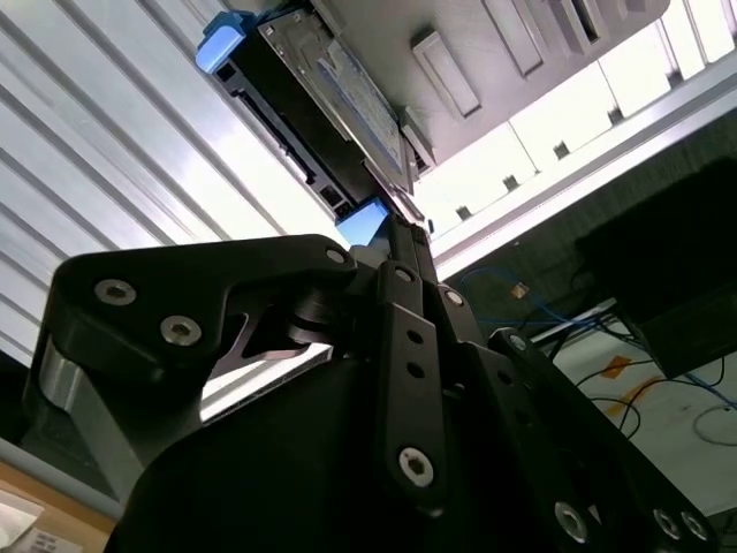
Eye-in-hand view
From the viewpoint of this photo, the surface at (223, 159) is 0.32 m away.
The surface at (516, 425) is at a depth of 0.08 m.
The distance of the surface at (441, 414) from the surface at (223, 159) is about 0.29 m.
The camera's distance to the surface at (320, 252) comes out to 0.11 m.
Seen from the camera, the surface at (441, 414) lies at a depth of 0.08 m.
